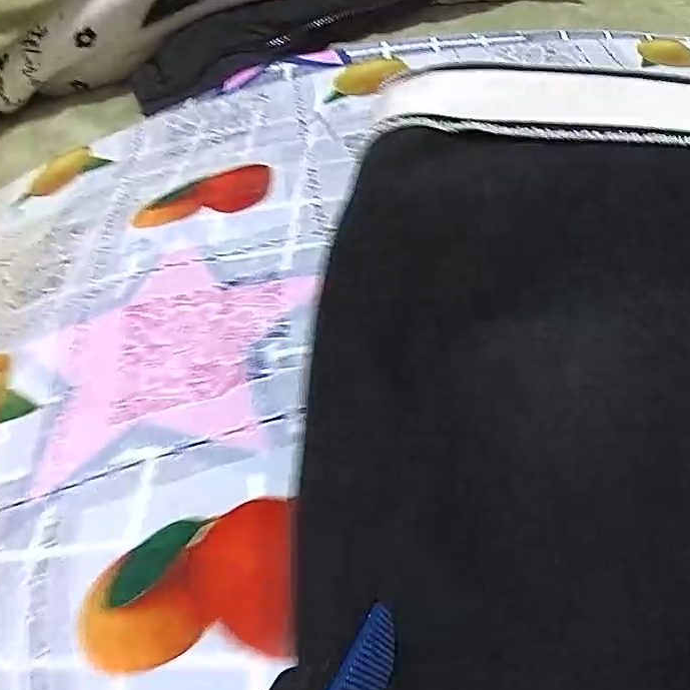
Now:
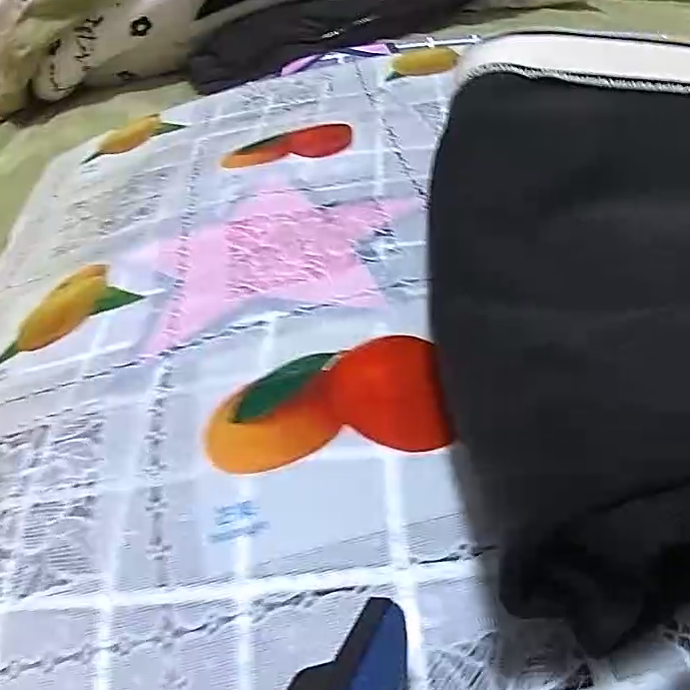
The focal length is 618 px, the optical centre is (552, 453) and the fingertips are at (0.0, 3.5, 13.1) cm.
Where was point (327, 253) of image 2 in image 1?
[216, 362]
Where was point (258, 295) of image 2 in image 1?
[140, 422]
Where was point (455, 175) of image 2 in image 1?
[341, 276]
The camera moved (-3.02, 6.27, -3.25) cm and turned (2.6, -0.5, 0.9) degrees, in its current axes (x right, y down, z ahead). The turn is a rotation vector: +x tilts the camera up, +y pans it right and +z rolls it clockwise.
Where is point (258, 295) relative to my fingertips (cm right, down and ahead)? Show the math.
Same point in image 1: (140, 422)
Lens distortion: too large to triangulate
Estimated depth ≈ 22.3 cm
Right of the camera ≈ -11.8 cm
Down from the camera ≈ -6.4 cm
From the fingertips = (right, down, depth) - fingertips = (-11.8, -6.4, 22.3) - (0.0, 3.5, 13.1) = (-11.8, -9.9, 9.2) cm
Between the fingers? no
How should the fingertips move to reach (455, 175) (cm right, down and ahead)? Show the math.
Same point in image 1: (341, 276)
Lens distortion: too large to triangulate
Estimated depth ≈ 22.3 cm
Right of the camera ≈ -3.8 cm
Down from the camera ≈ -10.9 cm
From the fingertips = (right, down, depth) - fingertips = (-3.8, -10.9, 22.3) - (0.0, 3.5, 13.1) = (-3.8, -14.4, 9.2) cm
Between the fingers? no
